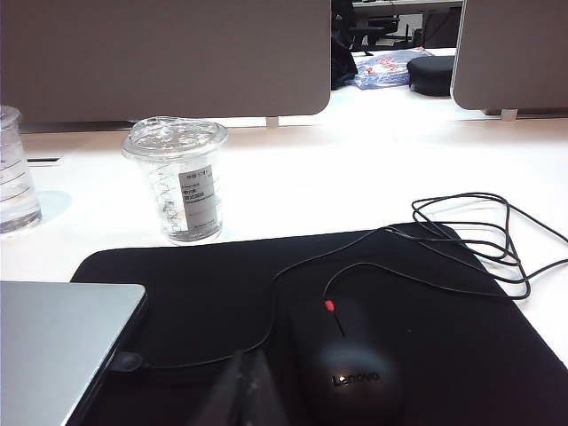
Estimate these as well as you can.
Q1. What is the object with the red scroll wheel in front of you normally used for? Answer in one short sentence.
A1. It is used to move the pointer and click on things on a computer.

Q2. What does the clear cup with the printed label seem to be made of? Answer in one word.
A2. Plastic

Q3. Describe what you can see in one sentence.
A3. A white desk holds a black Lenovo mouse on a dark mat, a tangled black cable, two clear cups and part of a flat silver object, with grey divider panels behind.

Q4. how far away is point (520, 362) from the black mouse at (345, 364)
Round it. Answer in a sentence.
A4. It comes to 5 inches.

